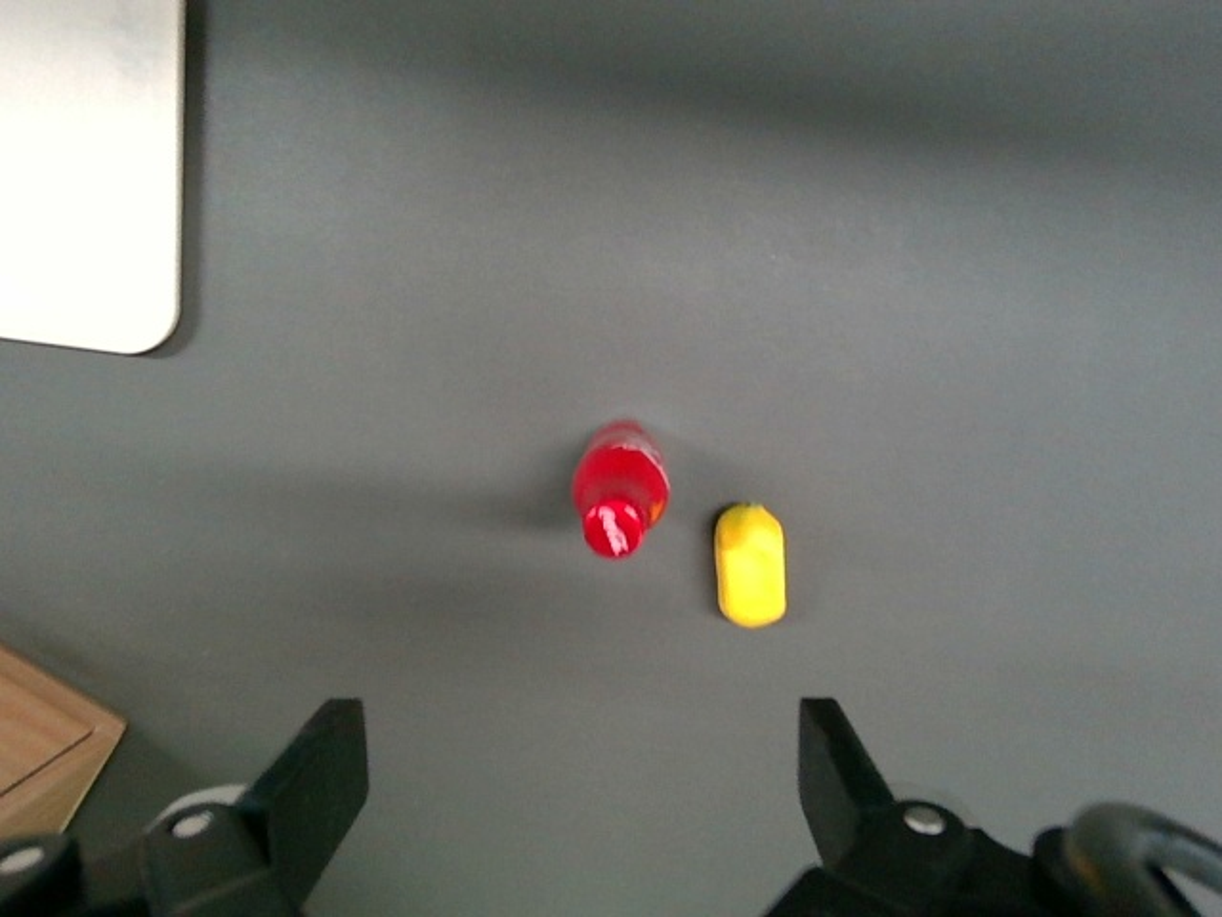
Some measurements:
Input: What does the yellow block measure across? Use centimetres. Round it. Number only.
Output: 4
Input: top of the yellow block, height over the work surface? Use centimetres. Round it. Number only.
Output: 5
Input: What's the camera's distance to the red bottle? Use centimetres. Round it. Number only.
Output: 33
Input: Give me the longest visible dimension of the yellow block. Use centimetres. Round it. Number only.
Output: 8
